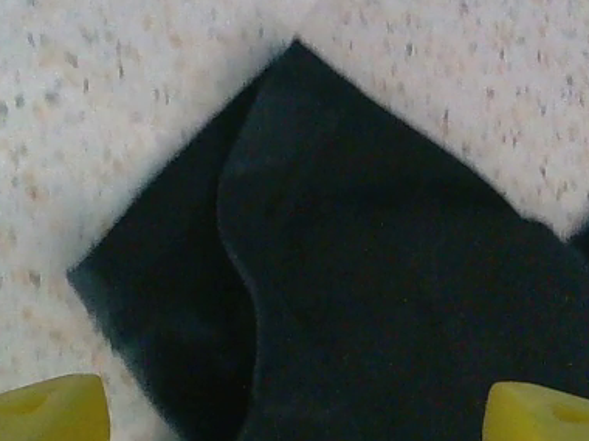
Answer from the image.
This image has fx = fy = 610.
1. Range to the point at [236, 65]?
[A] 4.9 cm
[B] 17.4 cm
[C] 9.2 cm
[B]
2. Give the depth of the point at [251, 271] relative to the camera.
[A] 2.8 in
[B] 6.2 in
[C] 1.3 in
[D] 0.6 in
[B]
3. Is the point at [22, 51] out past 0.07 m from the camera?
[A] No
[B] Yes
[B]
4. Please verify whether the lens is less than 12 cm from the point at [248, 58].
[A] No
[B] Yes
[A]
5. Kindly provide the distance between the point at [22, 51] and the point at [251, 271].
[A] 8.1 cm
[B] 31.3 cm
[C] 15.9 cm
[A]
